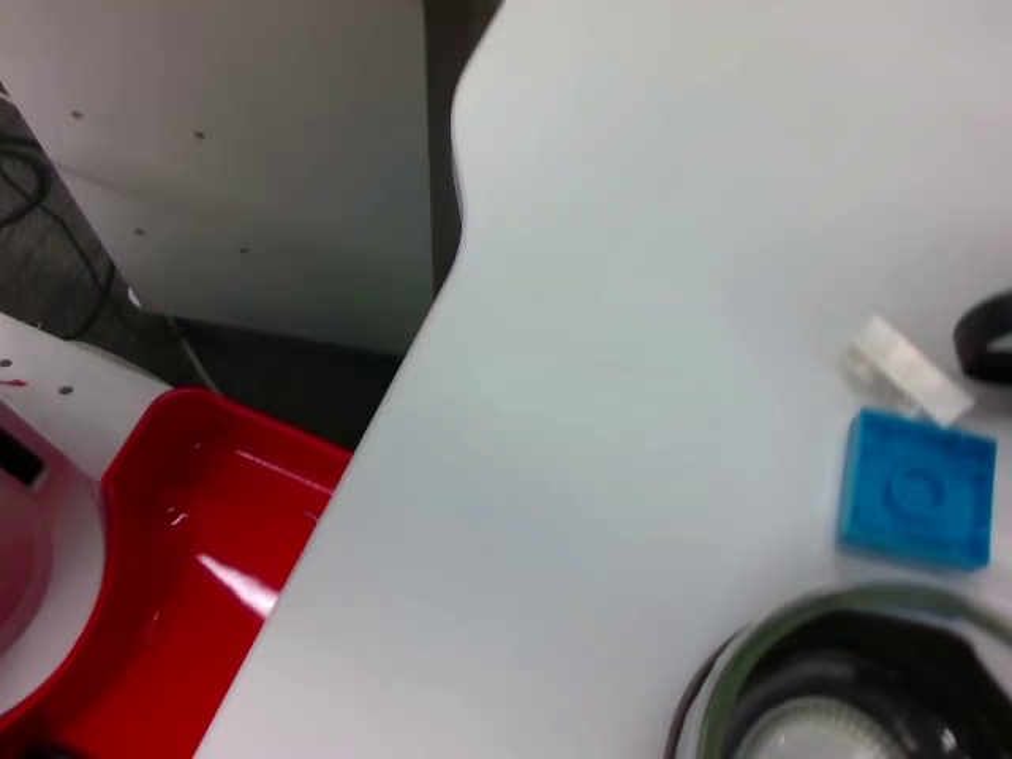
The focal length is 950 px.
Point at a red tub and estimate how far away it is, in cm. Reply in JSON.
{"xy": [176, 554], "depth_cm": 75.0}
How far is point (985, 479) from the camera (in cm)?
23.0
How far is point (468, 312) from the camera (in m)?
0.253
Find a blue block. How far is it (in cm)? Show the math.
Pixel: (917, 492)
Opposite edges: (909, 560), (929, 422)
Size in pixels = sqrt((929 - 909)**2 + (560 - 422)**2) = 139 px
Physical size ~ 3.4 cm
Distance = focal length * physical size / size in pixels = 950 * 3.4 / 139 = 23.2 cm
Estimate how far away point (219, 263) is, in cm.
94.8
